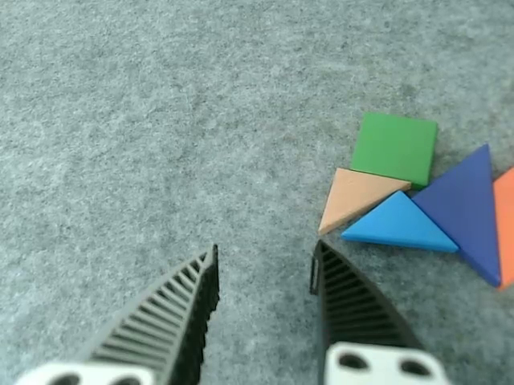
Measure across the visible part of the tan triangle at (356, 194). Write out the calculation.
Physical size ≈ 2.2 cm
Edges: (342, 168), (366, 211)
Apparent size = √((366 - 342)² + (211 - 168)²) = 49 px
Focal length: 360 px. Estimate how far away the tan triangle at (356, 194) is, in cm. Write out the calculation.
Distance from the camera = focal length × physical size / apparent size = 360 × 2.2 / 49 = 16.2 cm
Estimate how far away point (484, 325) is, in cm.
13.8
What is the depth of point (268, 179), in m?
0.184
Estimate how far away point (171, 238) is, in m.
0.182
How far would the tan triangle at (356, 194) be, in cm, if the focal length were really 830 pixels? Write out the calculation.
Distance from the camera = focal length × physical size / apparent size = 830 × 2.2 / 49 = 37.3 cm
